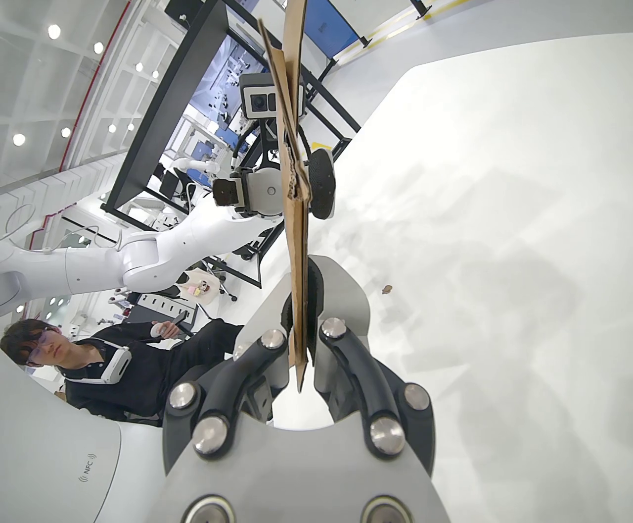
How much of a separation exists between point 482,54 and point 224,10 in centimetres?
79.9

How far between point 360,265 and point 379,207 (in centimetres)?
10.0

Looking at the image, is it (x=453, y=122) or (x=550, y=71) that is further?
(x=453, y=122)

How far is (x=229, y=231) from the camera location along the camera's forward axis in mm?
412

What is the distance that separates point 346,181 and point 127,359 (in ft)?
3.848

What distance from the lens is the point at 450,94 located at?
1.188 ft

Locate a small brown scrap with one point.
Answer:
[387,289]

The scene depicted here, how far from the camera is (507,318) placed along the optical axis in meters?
0.180

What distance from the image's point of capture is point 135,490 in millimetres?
336

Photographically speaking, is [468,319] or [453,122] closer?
[468,319]

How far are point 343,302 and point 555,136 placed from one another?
28.4 centimetres

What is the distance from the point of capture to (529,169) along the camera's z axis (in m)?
0.215

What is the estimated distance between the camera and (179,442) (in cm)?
6.1

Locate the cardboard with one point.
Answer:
(295, 232)

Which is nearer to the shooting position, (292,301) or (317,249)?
(292,301)

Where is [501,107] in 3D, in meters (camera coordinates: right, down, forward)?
(0.237, -0.190, 0.273)

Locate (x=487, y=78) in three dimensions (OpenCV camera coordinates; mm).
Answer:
(254, -259, 312)

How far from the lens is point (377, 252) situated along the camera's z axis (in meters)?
0.329

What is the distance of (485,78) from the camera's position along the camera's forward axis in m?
0.314
